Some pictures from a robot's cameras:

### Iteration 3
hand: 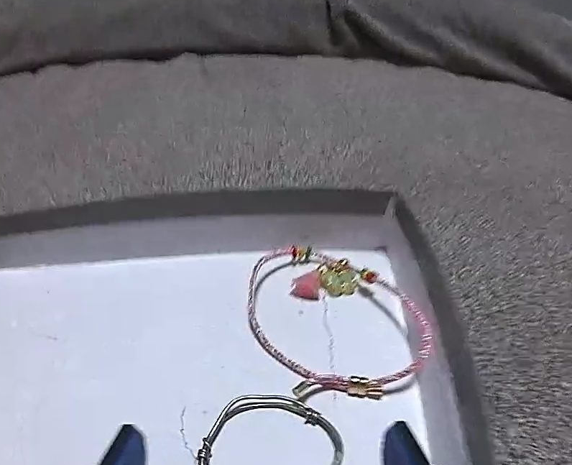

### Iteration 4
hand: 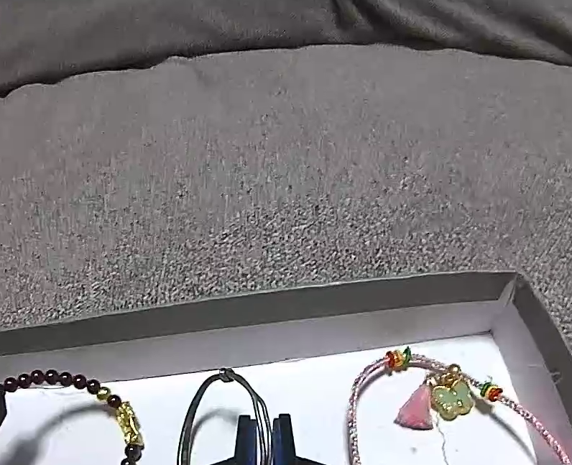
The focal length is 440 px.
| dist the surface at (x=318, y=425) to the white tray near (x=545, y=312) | 9 centimeters. |
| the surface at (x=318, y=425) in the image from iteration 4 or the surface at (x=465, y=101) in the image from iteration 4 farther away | The surface at (x=465, y=101) in the image from iteration 4. |
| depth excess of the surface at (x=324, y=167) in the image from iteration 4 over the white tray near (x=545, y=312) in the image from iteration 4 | 15 centimeters. |
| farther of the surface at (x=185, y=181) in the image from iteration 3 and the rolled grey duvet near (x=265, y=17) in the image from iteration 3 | The rolled grey duvet near (x=265, y=17) in the image from iteration 3. |
